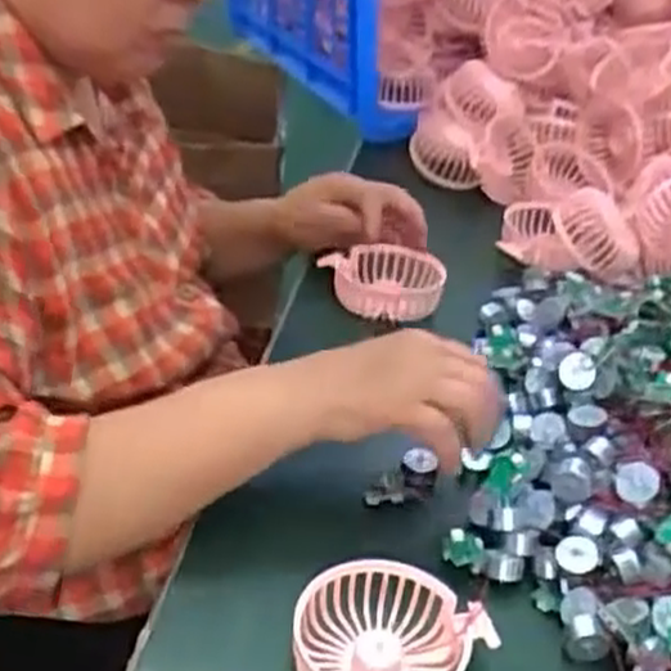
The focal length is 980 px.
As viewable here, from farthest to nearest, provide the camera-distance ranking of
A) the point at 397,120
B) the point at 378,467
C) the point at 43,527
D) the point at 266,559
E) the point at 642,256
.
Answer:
the point at 397,120 > the point at 642,256 > the point at 378,467 > the point at 266,559 > the point at 43,527

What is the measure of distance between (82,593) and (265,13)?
850 millimetres

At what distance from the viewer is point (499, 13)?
40.43 inches

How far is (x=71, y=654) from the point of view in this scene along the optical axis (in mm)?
757

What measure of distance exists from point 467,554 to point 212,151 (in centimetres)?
79.8

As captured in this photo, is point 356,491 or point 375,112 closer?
point 356,491

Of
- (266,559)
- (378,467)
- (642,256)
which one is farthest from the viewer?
(642,256)

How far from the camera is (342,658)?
0.495 metres

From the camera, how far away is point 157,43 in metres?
0.658

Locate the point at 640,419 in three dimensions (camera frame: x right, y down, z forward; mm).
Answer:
(179, 49, 567)

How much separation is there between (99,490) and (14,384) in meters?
0.076

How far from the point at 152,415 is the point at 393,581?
163mm

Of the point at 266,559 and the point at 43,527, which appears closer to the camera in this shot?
the point at 43,527

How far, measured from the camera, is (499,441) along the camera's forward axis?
2.091ft

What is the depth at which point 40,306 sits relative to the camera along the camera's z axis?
2.064 ft

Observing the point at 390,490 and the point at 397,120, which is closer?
the point at 390,490

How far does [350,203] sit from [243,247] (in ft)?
0.437

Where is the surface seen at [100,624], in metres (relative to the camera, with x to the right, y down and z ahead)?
(-0.177, 0.219, 0.743)

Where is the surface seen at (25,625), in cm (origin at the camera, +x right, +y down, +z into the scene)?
(-23.5, 22.0, 74.5)

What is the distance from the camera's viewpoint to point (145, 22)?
0.646 meters

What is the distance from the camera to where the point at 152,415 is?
1.822 feet

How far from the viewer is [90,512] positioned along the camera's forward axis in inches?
22.33

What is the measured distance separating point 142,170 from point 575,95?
0.507 meters
